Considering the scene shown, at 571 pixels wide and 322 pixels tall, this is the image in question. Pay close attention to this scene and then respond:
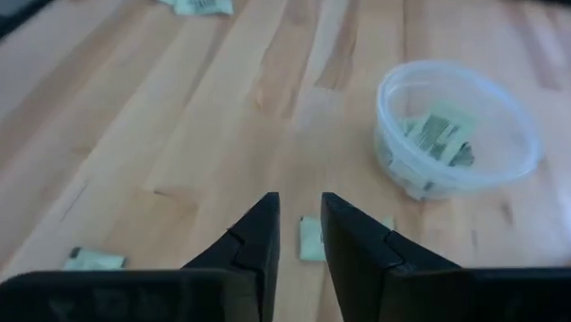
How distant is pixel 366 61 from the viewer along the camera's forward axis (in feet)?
1.03

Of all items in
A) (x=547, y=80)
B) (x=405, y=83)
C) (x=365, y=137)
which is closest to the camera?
(x=405, y=83)

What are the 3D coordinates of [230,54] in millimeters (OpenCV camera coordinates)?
(-54, -103, 295)

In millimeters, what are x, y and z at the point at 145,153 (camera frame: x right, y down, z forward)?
(-102, -5, 220)

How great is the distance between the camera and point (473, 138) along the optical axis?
0.23 metres

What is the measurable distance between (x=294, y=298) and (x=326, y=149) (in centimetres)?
11.3

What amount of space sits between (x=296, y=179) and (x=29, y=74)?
0.790ft

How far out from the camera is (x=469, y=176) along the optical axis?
0.18m

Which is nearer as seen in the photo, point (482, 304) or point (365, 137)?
point (482, 304)

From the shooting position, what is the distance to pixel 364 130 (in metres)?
0.26

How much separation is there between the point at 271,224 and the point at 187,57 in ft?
0.82

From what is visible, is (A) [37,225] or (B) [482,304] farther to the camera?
(A) [37,225]

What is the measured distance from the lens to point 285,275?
185mm

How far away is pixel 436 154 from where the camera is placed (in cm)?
21.0

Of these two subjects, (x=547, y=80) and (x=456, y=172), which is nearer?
(x=456, y=172)

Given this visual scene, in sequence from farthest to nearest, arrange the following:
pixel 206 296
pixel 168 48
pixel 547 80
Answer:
pixel 547 80, pixel 168 48, pixel 206 296

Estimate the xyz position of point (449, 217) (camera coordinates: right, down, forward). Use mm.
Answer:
(116, 40, 220)

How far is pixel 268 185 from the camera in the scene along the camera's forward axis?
21.8 centimetres

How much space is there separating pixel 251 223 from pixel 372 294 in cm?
3.3

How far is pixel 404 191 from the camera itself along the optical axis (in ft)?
0.74

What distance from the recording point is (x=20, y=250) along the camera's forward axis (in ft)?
0.57

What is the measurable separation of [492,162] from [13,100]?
0.36m

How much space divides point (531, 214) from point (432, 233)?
0.08 meters
